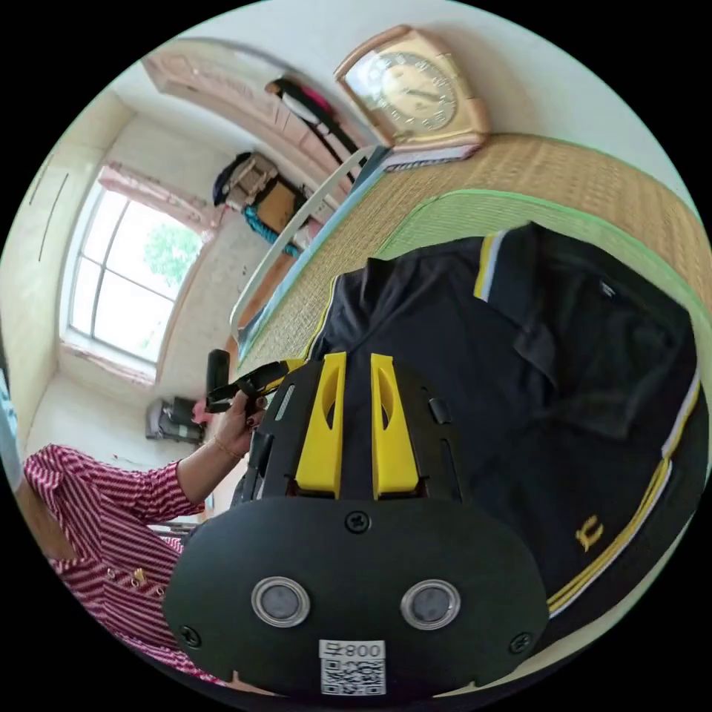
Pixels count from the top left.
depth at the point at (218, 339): 346.1 centimeters
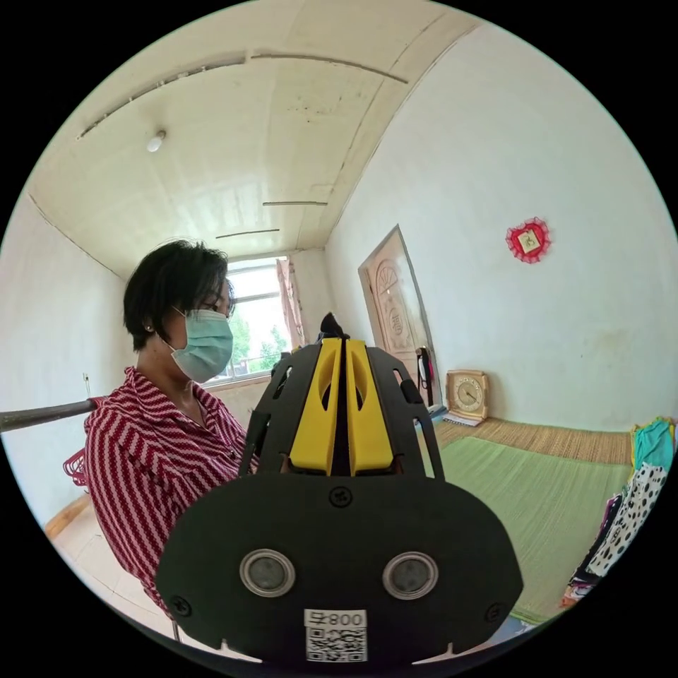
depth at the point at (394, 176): 142.4 centimeters
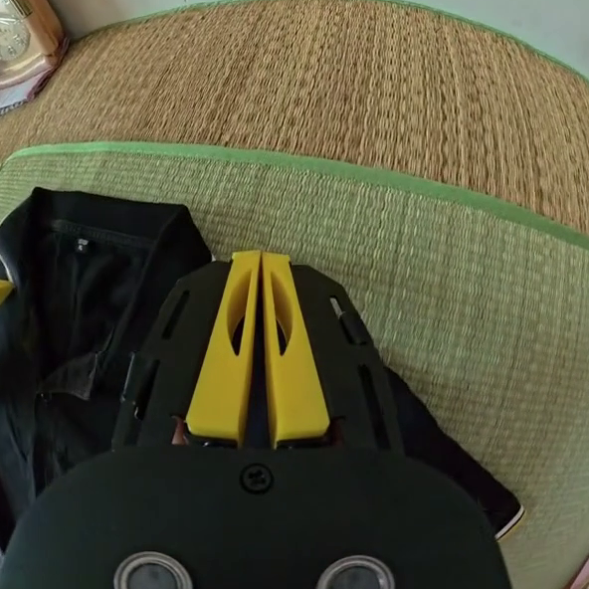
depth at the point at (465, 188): 19.6 centimeters
